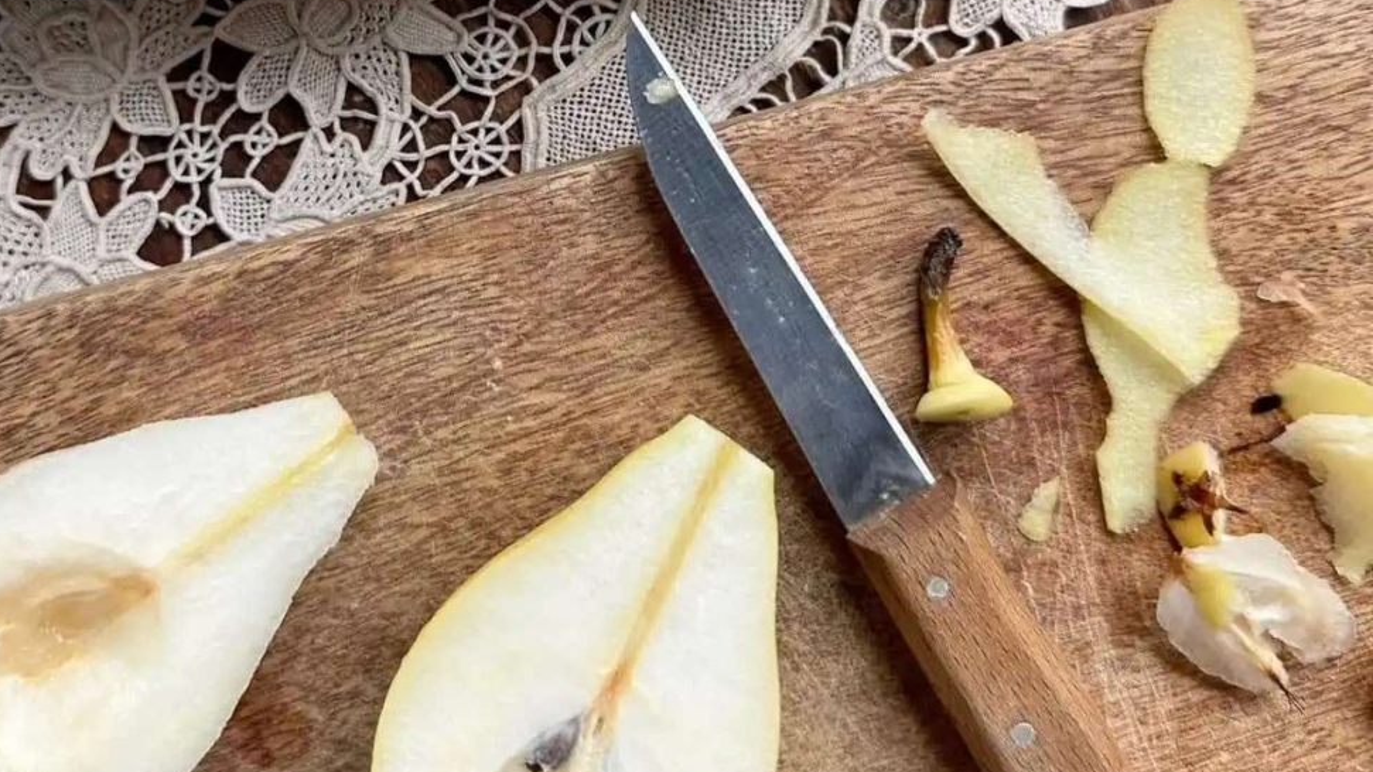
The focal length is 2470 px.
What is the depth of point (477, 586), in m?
0.398
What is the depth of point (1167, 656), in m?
0.411
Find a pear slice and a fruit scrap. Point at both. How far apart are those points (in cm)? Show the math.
Pear slice: pixel (591, 718), depth ≈ 39.4 cm
Fruit scrap: pixel (1122, 361), depth ≈ 41.4 cm
Difference in the image plane ≈ 10.6 cm
Depth difference = 41.4 - 39.4 = 2.0 cm
Straight-line distance = sqrt(difference in the image plane^2 + depth difference^2) = sqrt(10.6^2 + 2.0^2) = 10.8 cm
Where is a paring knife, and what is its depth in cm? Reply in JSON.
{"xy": [941, 588], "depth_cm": 39.9}
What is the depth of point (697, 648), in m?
0.396
